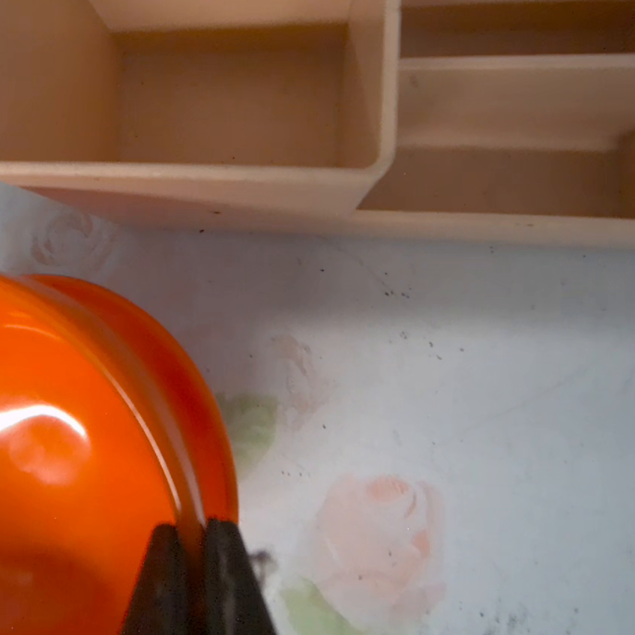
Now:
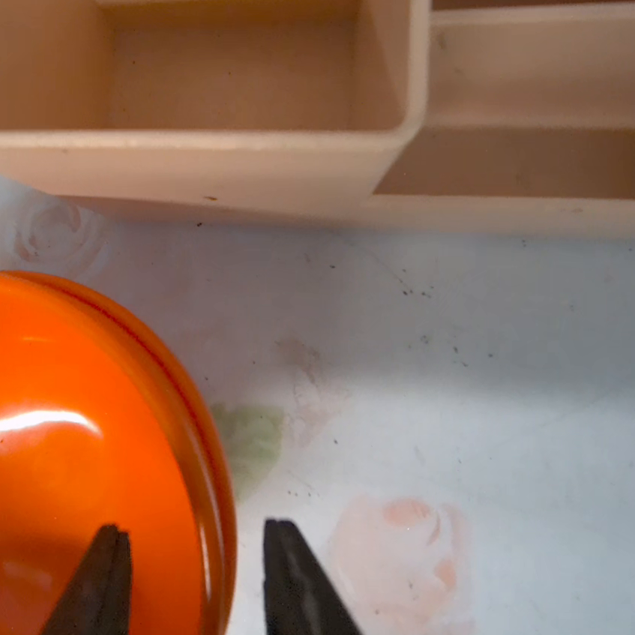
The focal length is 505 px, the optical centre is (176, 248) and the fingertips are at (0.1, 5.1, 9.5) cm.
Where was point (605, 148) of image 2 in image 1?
[560, 167]
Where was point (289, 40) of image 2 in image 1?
[283, 65]
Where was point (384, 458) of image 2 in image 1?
[367, 441]
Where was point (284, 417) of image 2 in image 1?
[278, 405]
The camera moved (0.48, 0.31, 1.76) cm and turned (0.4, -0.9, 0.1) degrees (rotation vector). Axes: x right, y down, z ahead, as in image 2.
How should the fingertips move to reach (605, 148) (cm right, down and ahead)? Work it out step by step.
Match in image 1: (560, 167)
Lens distortion: small
With the camera's turn undone = (560, 167) rotated by (-0.4, 0.9, -0.1) degrees = (572, 169)
Shift in x = 572 − 605 = -33 px
Pixels from centre = 572 − 176 = 396 px
Depth = (focal length × move right − pixels from centre × move ahead) ÷ shift = (505 × 0.48 − 396 × 1.76) ÷ (-33) = (242.4 − 696.96) ÷ (-33) = -454.56 ÷ (-33) = 13.8 cm
Right of the camera = (x − centre x) × depth ÷ focal length = (605 − 176) × 13.8 ÷ 505 = 11.7 cm
Down from the camera = (y − centre y) × depth ÷ focal length = (148 − 248) × 13.8 ÷ 505 = -2.7 cm
From the fingertips = (right, down, depth) − fingertips = (11.7, -2.7, 13.8) − (0.1, 5.1, 9.5) = (11.6, -7.8, 4.3) cm
Is that point where the fingertips would close? no
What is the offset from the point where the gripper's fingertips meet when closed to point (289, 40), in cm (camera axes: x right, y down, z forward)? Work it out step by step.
Match in image 1: (283, 65)
Lens distortion: small
With the camera's turn undone = (283, 65) rotated by (-0.4, 0.9, -0.1) degrees = (291, 68)
Shift in y = 68 − 40 = 28 px
Pixels from centre = 68 − 248 = -180 px
Depth = (focal length × move down − pixels from centre × move ahead) ÷ shift = (505 × 0.31 − (-180) × 1.76) ÷ 28 = (156.55 − (-316.8)) ÷ 28 = 473.35 ÷ 28 = 16.9 cm
Right of the camera ≈ 3.8 cm
Down from the camera ≈ -6.5 cm
From the fingertips = (right, down, depth) − fingertips = (3.8, -6.5, 16.9) − (0.1, 5.1, 9.5) = (3.7, -11.6, 7.4) cm
Is that point where the fingertips would close? no
